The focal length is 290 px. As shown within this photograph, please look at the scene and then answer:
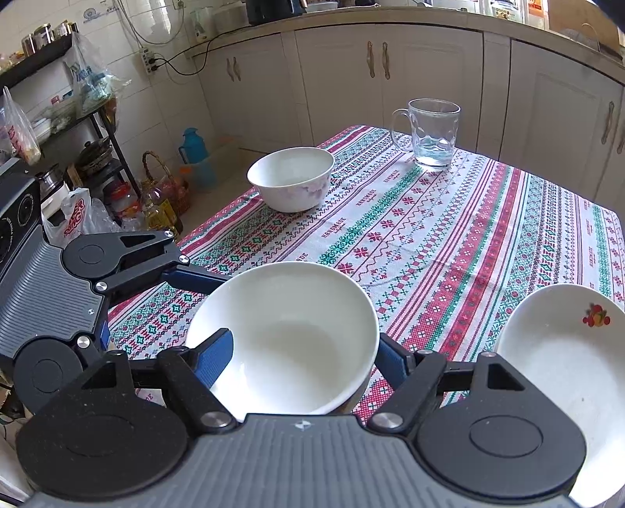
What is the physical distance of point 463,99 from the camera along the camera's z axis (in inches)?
28.06

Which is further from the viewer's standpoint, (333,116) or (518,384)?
(333,116)

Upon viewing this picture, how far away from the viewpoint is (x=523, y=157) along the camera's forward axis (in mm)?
684

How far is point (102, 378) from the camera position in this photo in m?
0.07

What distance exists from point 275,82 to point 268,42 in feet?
0.69

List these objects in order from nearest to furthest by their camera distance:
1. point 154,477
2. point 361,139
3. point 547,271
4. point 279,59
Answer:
1. point 154,477
2. point 547,271
3. point 361,139
4. point 279,59

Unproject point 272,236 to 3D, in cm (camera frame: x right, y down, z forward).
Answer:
(-3.7, -3.9, 34.6)

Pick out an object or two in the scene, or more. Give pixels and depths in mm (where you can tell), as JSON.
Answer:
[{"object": "bench", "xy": [450, 242], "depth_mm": 289}, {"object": "small bowl", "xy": [290, 177]}]

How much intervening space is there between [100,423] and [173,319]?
0.25 meters

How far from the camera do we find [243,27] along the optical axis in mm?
1032

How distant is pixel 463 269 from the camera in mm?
259

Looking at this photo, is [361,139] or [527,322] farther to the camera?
[361,139]

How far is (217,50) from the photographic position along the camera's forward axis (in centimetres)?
119.8

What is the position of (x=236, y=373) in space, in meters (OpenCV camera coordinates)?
(-0.037, 0.059, 0.154)

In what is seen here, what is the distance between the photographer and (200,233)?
0.38 metres

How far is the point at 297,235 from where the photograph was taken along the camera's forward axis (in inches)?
13.26

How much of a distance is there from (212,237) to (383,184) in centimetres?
24.5

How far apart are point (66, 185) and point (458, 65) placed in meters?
1.62
